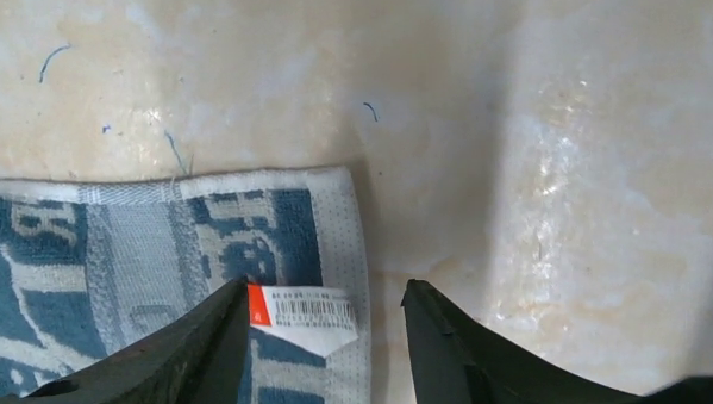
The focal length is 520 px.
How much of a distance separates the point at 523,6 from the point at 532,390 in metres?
0.106

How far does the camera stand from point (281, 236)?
0.169m

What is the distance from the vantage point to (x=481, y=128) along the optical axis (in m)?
0.151

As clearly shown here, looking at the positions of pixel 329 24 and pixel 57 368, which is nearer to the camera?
pixel 329 24

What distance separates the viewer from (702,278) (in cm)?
15.2

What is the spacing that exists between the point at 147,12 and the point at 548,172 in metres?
0.130

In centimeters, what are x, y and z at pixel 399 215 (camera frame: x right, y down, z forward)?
(1.3, 0.4, 16.3)

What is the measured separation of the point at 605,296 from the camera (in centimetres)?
15.9

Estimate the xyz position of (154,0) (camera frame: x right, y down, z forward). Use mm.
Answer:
(-62, -61, 156)

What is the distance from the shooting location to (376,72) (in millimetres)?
151

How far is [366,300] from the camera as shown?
0.170 meters

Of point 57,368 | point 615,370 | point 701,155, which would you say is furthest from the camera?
point 57,368

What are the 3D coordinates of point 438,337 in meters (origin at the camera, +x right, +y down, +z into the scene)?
(0.016, 0.027, 0.100)

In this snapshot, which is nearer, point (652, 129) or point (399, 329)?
point (652, 129)

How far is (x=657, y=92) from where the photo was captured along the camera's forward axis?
14.0 centimetres

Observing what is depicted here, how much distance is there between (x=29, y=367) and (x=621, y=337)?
0.724 feet

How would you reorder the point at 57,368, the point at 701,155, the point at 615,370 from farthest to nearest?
the point at 57,368
the point at 615,370
the point at 701,155

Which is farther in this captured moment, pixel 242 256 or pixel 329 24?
pixel 242 256

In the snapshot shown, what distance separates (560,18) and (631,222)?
0.062 m

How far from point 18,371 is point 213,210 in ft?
0.379

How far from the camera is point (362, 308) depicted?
6.68 inches

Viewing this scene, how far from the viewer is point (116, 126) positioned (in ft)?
0.561

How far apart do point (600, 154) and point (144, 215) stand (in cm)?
14.8
